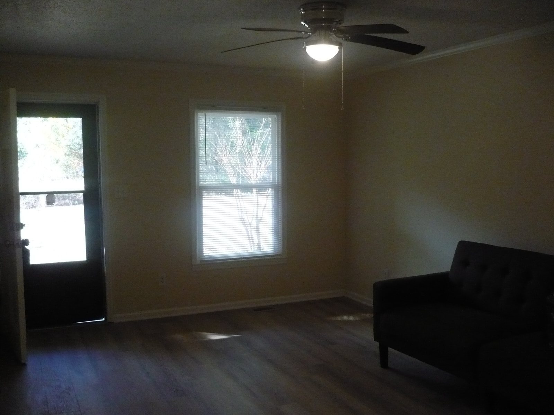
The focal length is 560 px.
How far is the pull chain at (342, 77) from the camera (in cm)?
340.0
